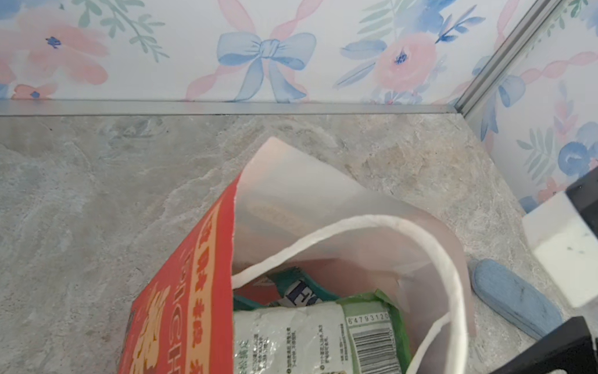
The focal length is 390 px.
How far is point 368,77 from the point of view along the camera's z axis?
2.278 feet

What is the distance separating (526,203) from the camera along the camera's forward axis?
0.766 m

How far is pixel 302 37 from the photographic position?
1.909 feet

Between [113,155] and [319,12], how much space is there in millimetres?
312

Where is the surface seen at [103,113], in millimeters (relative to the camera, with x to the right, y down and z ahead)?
(-222, -79, 516)

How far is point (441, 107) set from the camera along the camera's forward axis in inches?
32.50

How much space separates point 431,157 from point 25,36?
574 mm

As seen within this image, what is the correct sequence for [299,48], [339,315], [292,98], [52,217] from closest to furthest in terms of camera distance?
[339,315] < [52,217] < [299,48] < [292,98]

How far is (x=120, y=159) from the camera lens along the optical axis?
48.5 centimetres

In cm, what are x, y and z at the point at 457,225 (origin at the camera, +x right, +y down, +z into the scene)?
(26.8, 6.1, 61.7)

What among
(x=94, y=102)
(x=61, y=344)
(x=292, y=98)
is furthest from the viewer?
(x=292, y=98)

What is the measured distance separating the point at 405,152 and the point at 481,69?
30.5cm

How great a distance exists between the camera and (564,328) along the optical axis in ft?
0.577

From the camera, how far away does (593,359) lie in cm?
16.5

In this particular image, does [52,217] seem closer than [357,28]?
Yes

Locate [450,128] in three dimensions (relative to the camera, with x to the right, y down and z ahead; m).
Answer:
(0.316, -0.113, 0.768)

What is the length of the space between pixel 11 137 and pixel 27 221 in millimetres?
96

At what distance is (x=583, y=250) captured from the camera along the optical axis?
0.374 feet

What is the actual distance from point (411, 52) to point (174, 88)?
0.397 m

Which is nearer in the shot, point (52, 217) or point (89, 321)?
point (89, 321)

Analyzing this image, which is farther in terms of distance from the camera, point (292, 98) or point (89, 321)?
point (292, 98)

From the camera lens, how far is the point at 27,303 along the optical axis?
378 millimetres

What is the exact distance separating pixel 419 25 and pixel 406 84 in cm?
12.7
